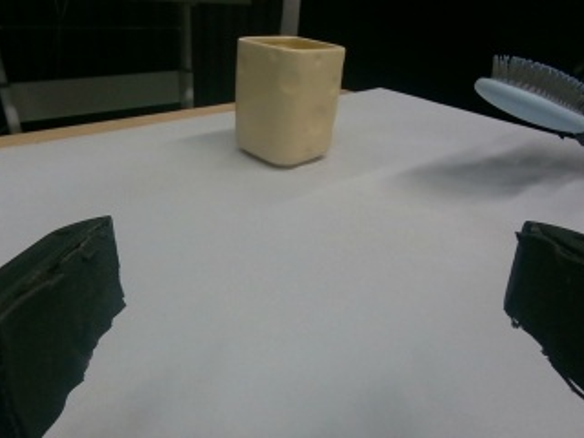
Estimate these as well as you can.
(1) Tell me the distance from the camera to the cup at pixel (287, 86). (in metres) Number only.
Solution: 0.353
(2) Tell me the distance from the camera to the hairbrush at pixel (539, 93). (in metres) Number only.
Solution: 0.366
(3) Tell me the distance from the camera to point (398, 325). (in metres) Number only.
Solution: 0.224
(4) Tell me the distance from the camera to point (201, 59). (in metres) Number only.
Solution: 2.034
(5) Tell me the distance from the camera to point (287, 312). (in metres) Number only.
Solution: 0.224
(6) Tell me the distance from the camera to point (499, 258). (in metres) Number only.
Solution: 0.294
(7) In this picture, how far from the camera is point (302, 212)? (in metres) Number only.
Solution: 0.324
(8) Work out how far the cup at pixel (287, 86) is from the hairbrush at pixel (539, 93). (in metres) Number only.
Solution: 0.229
